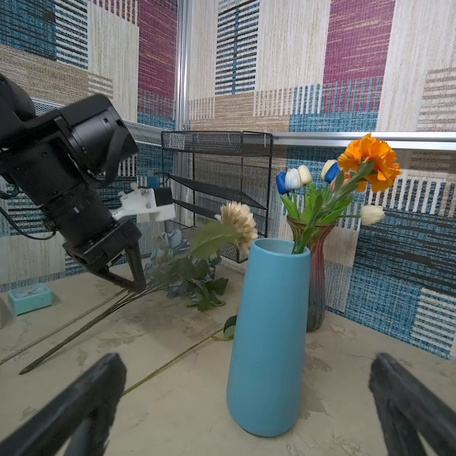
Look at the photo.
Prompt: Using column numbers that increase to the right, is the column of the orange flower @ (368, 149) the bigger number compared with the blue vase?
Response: yes

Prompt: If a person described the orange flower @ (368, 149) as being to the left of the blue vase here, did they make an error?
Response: yes

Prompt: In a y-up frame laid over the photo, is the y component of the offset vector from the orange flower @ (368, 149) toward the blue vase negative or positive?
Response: negative

